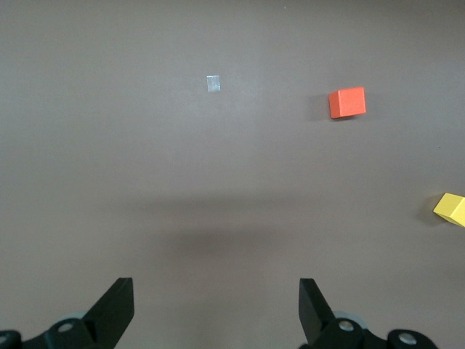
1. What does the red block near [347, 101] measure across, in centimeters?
Approx. 6.1cm
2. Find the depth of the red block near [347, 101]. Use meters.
Approx. 0.513m
